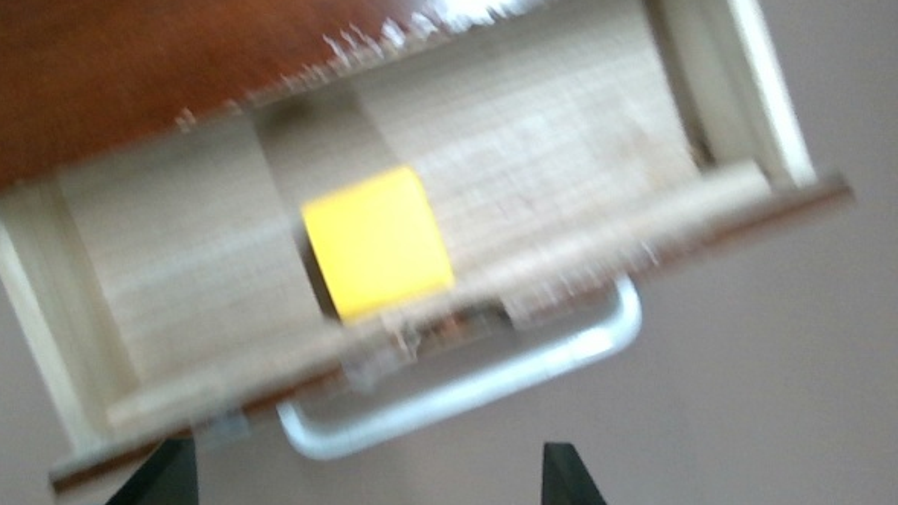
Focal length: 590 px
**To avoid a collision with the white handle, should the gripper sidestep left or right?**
right

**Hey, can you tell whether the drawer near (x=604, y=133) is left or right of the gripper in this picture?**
right

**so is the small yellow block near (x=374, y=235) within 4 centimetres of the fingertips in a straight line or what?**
No

